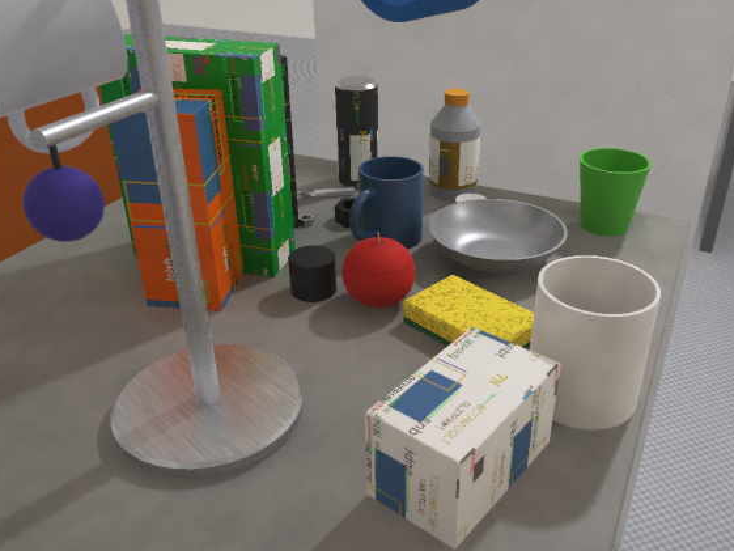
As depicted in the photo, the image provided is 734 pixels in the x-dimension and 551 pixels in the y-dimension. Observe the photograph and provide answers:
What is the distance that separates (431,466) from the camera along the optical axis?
1.420ft

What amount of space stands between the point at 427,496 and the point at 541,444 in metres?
0.113

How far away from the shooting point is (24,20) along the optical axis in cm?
42.6

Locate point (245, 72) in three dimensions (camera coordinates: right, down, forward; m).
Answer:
(-0.108, -0.179, 0.644)

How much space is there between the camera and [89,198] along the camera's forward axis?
371 mm

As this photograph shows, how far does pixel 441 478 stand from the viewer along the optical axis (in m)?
0.431

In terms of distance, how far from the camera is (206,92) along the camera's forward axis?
0.652 metres

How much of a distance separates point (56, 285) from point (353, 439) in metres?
0.382

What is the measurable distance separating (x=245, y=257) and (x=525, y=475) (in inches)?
14.68

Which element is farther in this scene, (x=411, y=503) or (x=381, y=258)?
(x=381, y=258)

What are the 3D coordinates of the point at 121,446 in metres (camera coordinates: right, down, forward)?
(-0.177, 0.123, 0.523)

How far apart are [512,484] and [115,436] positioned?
0.287 metres

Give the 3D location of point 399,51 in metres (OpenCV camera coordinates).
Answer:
(0.056, -0.380, 1.233)

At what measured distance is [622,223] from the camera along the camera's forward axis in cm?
80.6

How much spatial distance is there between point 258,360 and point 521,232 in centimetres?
35.0

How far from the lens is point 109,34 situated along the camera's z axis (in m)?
0.456

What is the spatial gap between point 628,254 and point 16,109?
1.973 ft

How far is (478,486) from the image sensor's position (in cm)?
44.7

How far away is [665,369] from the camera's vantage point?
6.721ft
